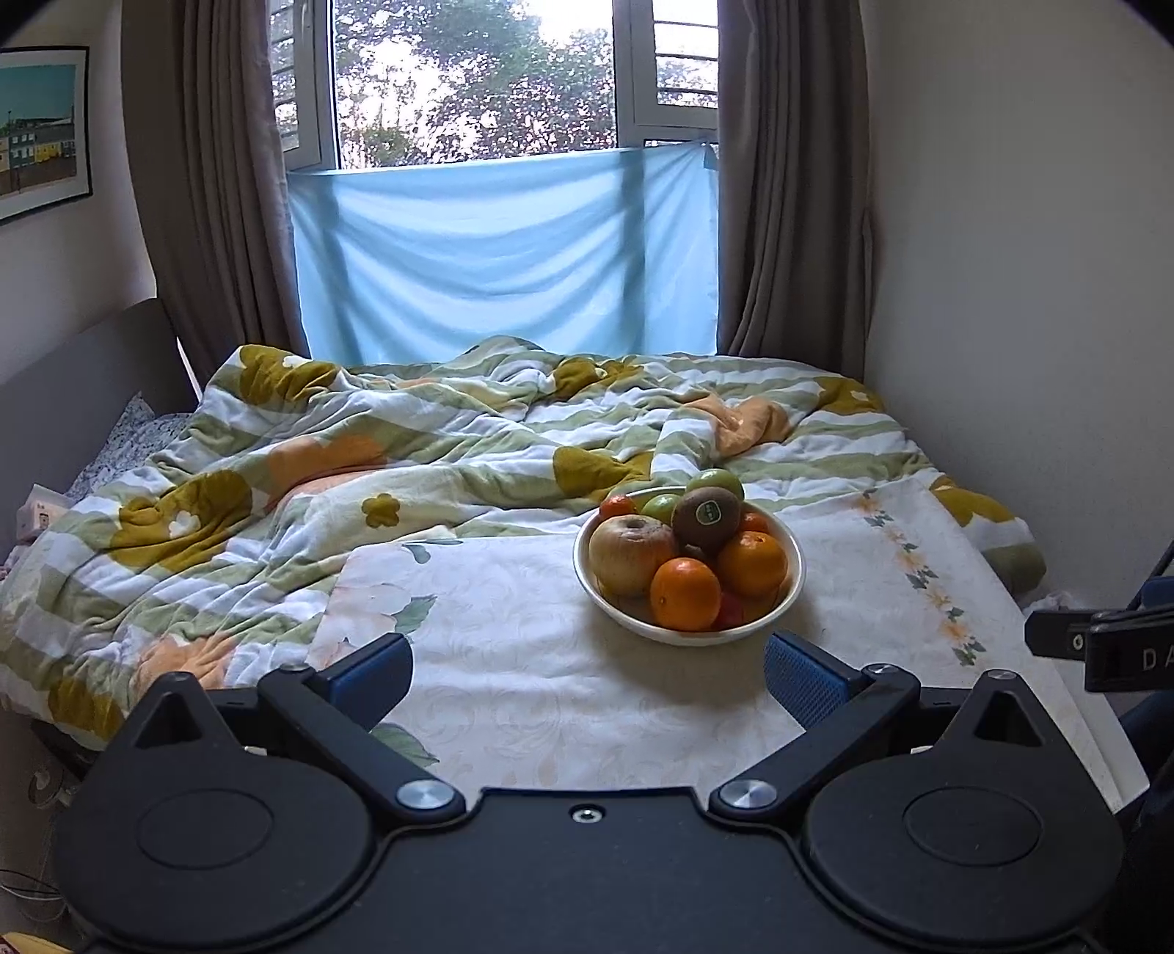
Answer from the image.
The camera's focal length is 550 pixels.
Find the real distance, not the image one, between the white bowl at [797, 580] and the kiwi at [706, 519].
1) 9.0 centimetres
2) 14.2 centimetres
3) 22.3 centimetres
1) 9.0 centimetres
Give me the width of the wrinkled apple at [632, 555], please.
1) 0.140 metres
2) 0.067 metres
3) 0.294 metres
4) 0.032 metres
2) 0.067 metres
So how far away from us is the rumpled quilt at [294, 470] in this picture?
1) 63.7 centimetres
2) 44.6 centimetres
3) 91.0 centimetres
3) 91.0 centimetres
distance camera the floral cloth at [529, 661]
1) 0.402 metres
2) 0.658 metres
1) 0.402 metres
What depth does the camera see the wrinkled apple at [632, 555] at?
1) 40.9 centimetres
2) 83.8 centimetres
1) 40.9 centimetres
